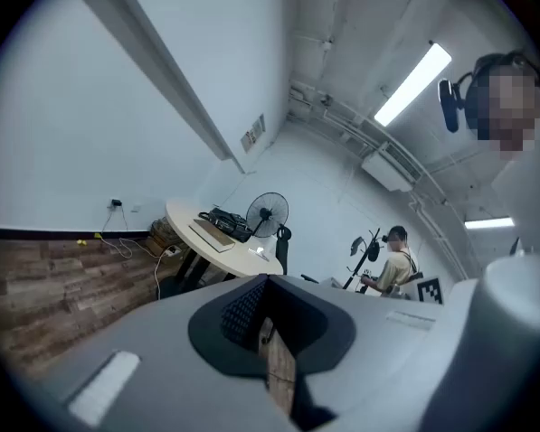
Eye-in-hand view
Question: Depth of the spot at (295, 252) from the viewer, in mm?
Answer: Roughly 2369 mm.

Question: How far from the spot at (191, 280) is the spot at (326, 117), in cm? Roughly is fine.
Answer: Roughly 287 cm.

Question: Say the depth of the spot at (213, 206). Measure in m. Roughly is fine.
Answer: The spot at (213, 206) sits about 2.18 m away.

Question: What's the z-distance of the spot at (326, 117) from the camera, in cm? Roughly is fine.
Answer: The depth is 196 cm.

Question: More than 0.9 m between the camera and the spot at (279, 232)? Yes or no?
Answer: yes

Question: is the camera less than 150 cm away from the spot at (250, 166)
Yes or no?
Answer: no

